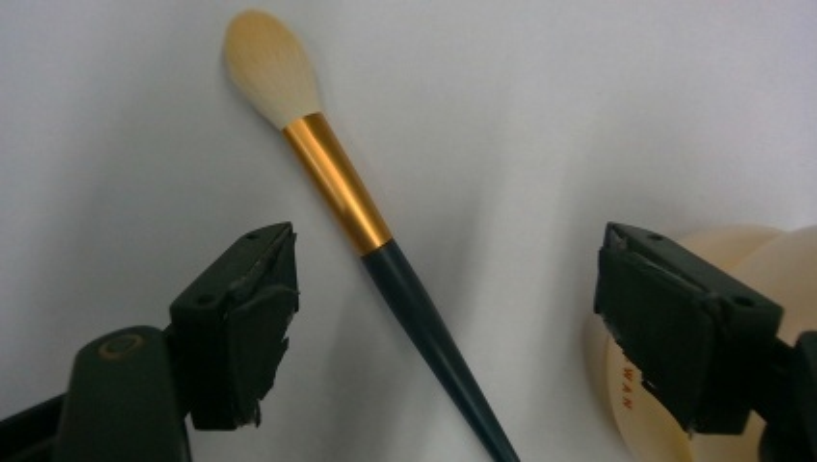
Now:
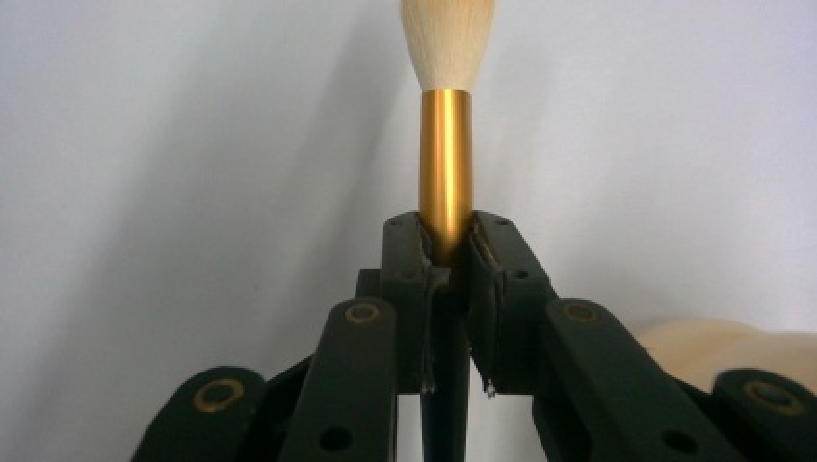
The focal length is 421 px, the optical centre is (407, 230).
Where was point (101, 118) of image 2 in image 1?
[49, 66]
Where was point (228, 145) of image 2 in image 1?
[207, 87]
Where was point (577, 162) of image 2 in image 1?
[586, 79]
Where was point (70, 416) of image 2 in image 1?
hidden
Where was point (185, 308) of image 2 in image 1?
[185, 275]
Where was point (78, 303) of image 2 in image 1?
[59, 282]
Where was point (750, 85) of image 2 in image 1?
out of view
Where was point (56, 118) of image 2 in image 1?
out of view
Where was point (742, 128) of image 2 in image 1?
[749, 29]
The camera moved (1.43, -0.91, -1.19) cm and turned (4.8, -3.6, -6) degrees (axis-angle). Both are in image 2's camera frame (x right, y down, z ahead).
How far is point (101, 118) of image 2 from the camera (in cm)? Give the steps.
Match in image 1: (49, 66)
Lens distortion: small
With the camera's turn undone = (49, 66) rotated by (-4.8, 3.6, 6) degrees = (118, 80)
Disparity in y = 80 − 118 = -38 px
Pixels from centre = 80 − 230 = -150 px
Depth = (focal length × move down − pixels from centre × move ahead) ÷ disparity = (421 × (-0.91) − (-150) × (-1.19)) ÷ (-38) = (-383.11 − 178.5) ÷ (-38) = -561.61 ÷ (-38) = 14.8 cm
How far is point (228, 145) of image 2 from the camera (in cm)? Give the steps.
Match in image 1: (207, 87)
Lens distortion: small
With the camera's turn undone = (207, 87) rotated by (-4.8, 3.6, 6) degrees = (256, 111)
Disparity in y = 111 − 145 = -34 px
Pixels from centre = 111 − 230 = -119 px
Depth = (focal length × move down − pixels from centre × move ahead) ÷ disparity = (421 × (-0.91) − (-119) × (-1.19)) ÷ (-34) = (-383.11 − 141.61) ÷ (-34) = -524.72 ÷ (-34) = 15.4 cm
